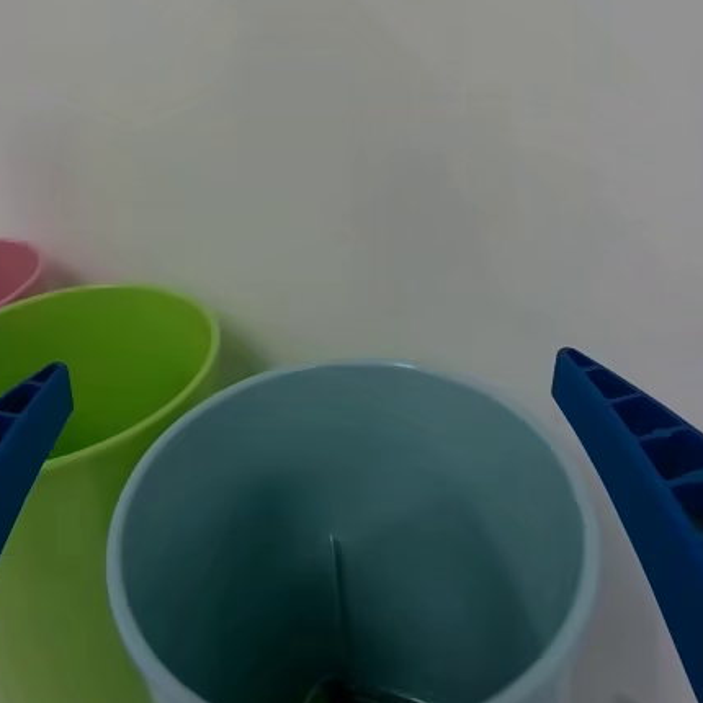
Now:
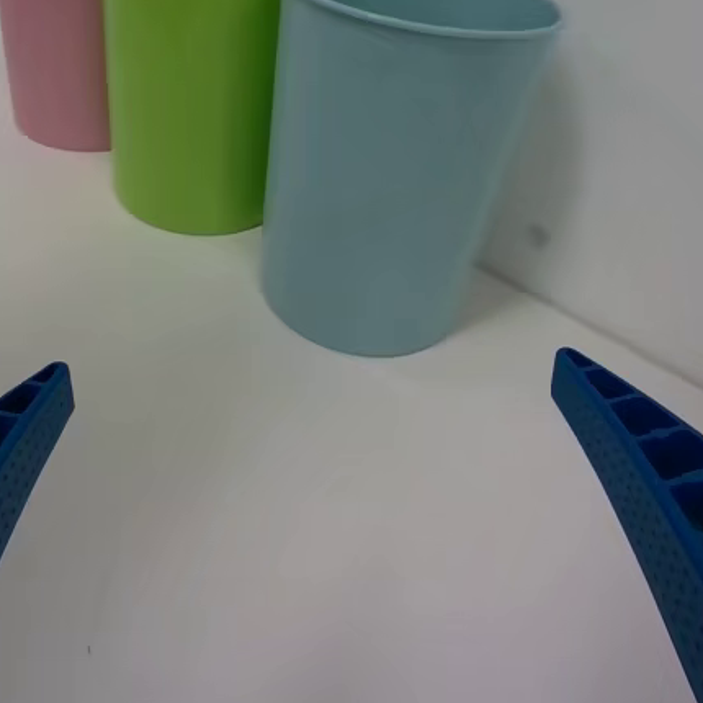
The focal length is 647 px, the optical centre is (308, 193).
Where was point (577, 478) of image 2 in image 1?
out of view
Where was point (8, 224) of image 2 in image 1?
out of view
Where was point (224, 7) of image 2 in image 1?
[67, 527]
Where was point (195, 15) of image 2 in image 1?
[27, 546]
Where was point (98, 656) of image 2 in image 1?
out of view
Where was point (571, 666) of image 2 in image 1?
out of view
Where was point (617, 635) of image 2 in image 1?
out of view
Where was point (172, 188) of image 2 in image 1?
out of view
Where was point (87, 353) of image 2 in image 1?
out of view
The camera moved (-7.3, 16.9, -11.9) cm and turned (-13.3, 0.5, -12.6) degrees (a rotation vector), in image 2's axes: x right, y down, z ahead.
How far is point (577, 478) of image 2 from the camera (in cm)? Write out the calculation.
Match in image 1: out of view, so can't triangulate
Depth ≈ 36.4 cm
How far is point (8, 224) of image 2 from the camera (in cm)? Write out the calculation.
Match in image 1: out of view, so can't triangulate
Depth ≈ 49.7 cm
